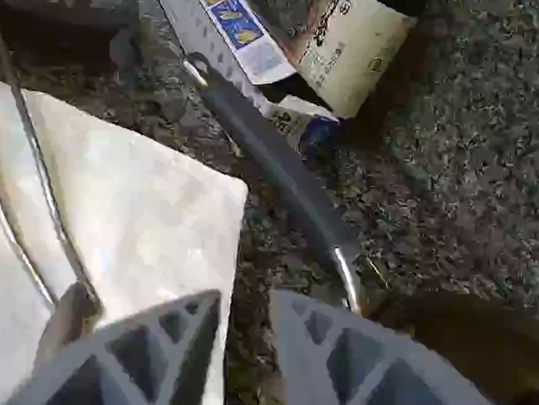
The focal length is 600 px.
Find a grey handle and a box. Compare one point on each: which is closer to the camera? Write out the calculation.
Grey handle: at (331, 236), depth ≈ 31.1 cm
Box: at (216, 23), depth ≈ 47.6 cm
Comparison: 31.1 < 47.6
Answer: grey handle
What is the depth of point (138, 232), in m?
0.25
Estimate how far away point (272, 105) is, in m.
0.41
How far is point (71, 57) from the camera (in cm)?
44.1
